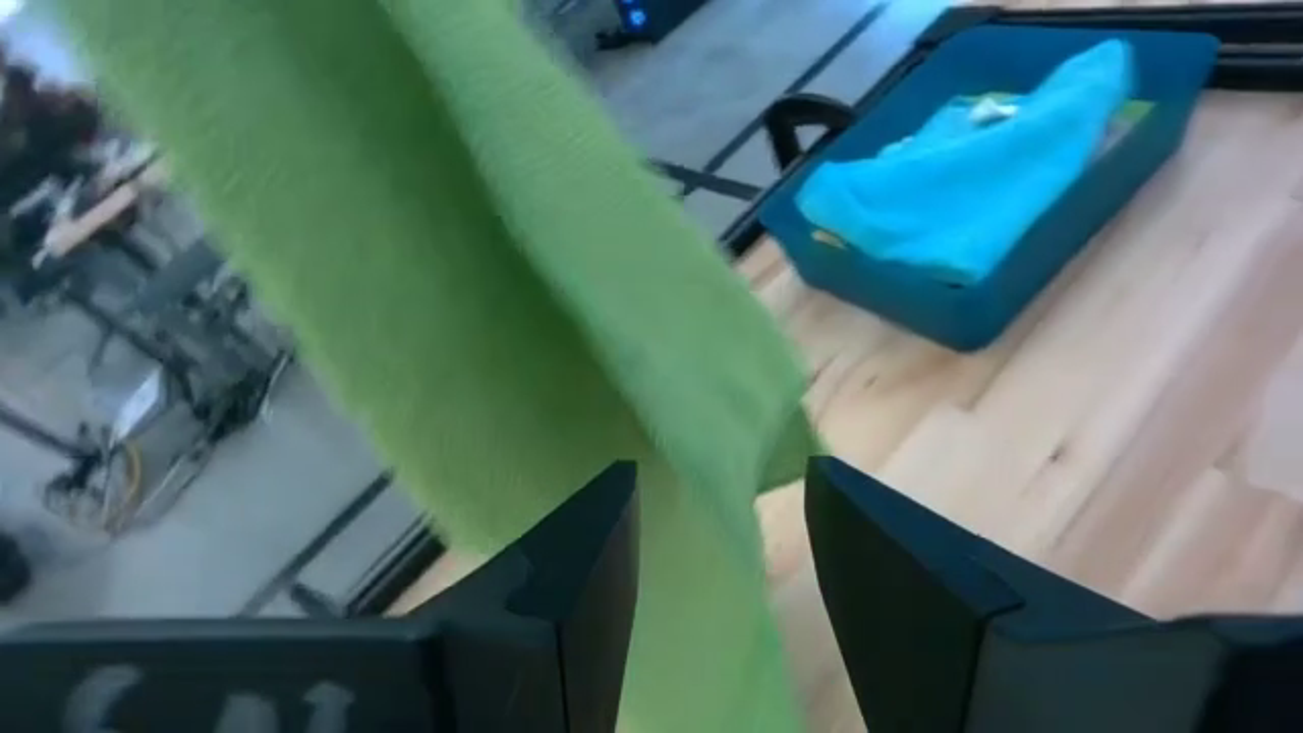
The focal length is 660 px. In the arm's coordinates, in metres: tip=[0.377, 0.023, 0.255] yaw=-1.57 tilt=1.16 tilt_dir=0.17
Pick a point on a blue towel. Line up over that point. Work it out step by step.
Blue towel: pixel (933, 204)
Spot straight below the gripper: below the image
Error right in the image ≈ 0.103 m
Error up in the image ≈ 0.299 m
Image right, in the arm's axes = (cos(yaw), sin(yaw)) = (cos(-1.57), sin(-1.57)) = (0.001, -1.000)
Image up, in the arm's axes = (-sin(yaw), cos(yaw)) = (1.000, 0.001)
Move = error right * image right + error up * image up = 0.103 * (0.001, -1.000) + 0.299 * (1.000, 0.001) = (0.299, -0.103) m
New position = tip + move = (0.377, 0.023) + (0.299, -0.103) = (0.676, -0.080) m
Length of the move = sqrt(0.299^2 + (-0.103)^2) = 0.316 m
Lined up to begin with (within 0.02 m)? 0.316 >= 0.02, so no
